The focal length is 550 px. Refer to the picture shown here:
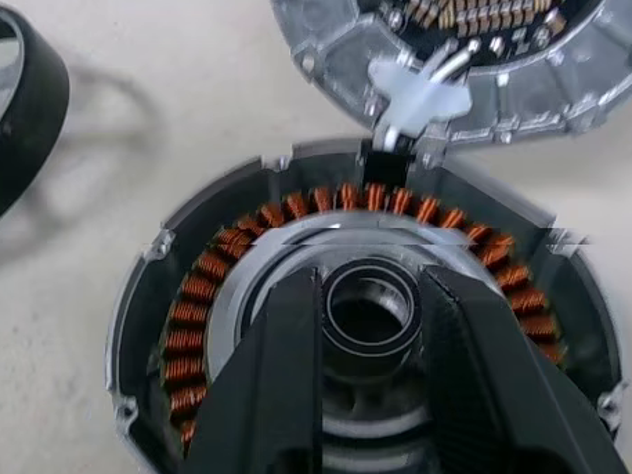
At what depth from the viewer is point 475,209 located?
0.124 meters

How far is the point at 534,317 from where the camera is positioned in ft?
0.365

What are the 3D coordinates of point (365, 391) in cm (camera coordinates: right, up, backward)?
(0.9, -2.7, -9.6)

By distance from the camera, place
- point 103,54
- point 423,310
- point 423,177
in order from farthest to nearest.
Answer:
point 103,54
point 423,177
point 423,310

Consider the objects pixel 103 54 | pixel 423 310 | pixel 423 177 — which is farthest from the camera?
pixel 103 54

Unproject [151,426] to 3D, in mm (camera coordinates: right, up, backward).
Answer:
(-29, -33, -96)

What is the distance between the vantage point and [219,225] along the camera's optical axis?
0.124 meters

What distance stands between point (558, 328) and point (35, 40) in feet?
0.485

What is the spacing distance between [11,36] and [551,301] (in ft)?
0.527

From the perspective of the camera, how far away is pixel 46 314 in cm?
13.7

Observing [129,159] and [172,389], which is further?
[129,159]

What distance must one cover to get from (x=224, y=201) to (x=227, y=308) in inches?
1.13

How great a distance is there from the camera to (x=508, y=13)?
11.3 cm

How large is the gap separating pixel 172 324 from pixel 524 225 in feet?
0.251

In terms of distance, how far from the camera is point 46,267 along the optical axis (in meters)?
0.145

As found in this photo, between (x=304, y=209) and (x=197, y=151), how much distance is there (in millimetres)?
58

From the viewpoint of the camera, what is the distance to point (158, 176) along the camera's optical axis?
16.0 cm

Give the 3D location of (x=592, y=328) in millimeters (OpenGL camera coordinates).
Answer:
(53, -17, -105)

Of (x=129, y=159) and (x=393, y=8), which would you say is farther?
(x=129, y=159)

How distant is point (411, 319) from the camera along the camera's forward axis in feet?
0.327

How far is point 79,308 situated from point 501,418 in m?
0.110

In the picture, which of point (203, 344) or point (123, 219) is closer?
point (203, 344)

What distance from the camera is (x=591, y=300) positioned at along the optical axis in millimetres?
106
